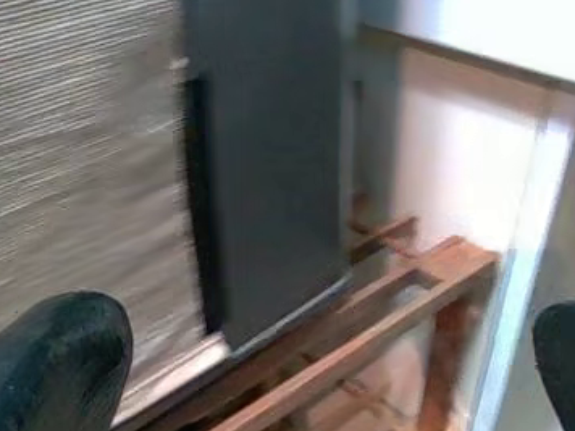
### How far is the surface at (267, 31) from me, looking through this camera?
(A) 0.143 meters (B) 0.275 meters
B

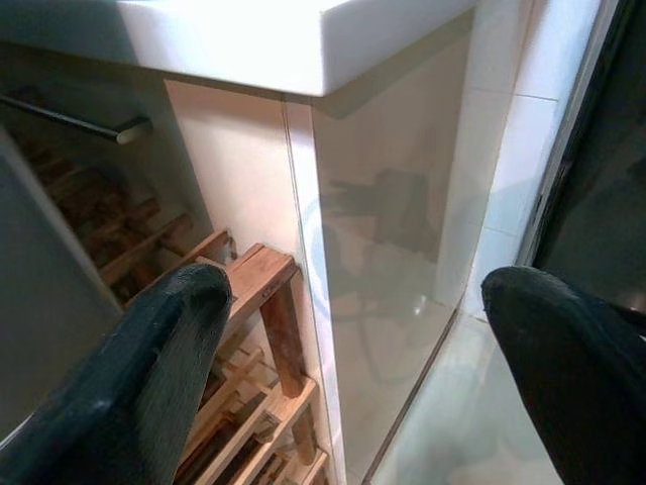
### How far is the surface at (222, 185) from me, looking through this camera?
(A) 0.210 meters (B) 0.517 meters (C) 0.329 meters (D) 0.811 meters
C

